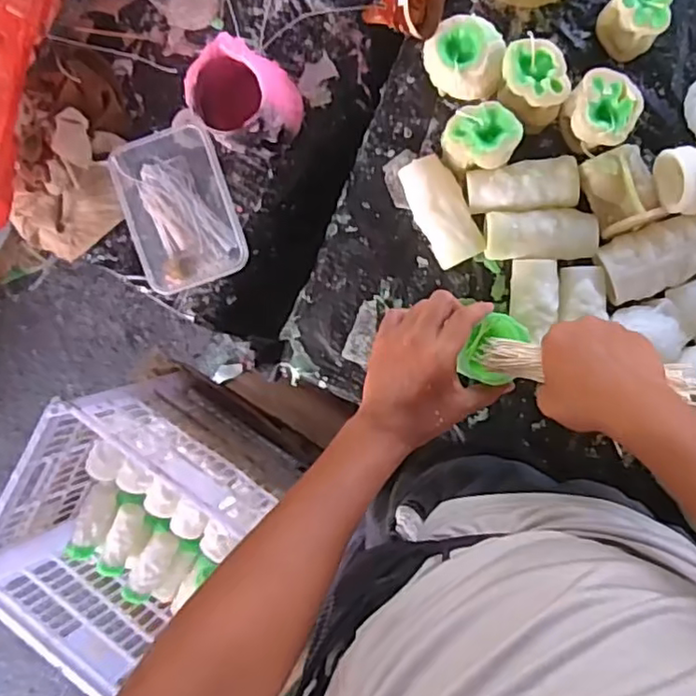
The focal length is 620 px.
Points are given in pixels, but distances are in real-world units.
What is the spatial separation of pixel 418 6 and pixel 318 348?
37.6 cm

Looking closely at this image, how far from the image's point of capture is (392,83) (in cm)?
65.3

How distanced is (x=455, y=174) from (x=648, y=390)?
30.5 centimetres

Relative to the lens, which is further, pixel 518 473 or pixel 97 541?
pixel 97 541

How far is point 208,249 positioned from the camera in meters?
0.686

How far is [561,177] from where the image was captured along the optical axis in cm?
57.9

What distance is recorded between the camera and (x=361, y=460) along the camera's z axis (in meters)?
0.515

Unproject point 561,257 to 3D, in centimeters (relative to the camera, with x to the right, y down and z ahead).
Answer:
(21.8, -9.2, 60.1)

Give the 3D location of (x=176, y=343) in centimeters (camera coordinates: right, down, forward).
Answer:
(-36.5, -1.8, 142.4)

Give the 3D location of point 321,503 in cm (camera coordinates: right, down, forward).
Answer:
(-1.7, 11.6, 49.4)

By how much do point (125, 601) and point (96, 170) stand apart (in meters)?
0.604

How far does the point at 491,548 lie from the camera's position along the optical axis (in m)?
0.438

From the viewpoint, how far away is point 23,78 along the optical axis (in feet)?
2.163

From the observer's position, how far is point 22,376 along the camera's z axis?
1471mm

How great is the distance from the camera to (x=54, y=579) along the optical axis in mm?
945

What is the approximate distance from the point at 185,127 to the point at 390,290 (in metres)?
0.286

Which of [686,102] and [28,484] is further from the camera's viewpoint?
[28,484]

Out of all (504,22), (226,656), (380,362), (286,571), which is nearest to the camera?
(226,656)

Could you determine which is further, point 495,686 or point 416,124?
point 416,124

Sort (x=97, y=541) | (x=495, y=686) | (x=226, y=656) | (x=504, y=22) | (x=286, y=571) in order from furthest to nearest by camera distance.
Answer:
(x=97, y=541) > (x=504, y=22) > (x=286, y=571) > (x=226, y=656) > (x=495, y=686)

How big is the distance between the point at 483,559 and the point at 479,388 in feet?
0.552

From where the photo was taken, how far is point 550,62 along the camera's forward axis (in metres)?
0.546

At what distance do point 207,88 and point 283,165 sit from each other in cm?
11.3
